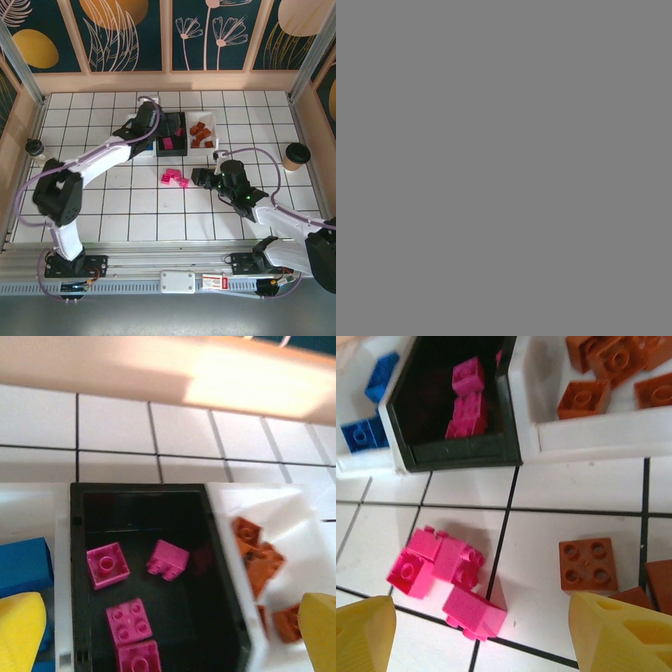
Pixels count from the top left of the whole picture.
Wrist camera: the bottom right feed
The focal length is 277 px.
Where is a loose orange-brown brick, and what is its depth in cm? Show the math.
Position in the image: (589, 563)
Edge pixels: (560, 567), (615, 564)
Size in pixels = √((615 − 560)² + (567 − 564)²) = 55 px
Real size ≈ 3.2 cm
Depth = focal length × real size / size in pixels = 277 × 3.2 / 55 = 16.1 cm
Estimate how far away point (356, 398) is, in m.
0.349
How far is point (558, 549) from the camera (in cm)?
20.0
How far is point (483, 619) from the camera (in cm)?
17.3
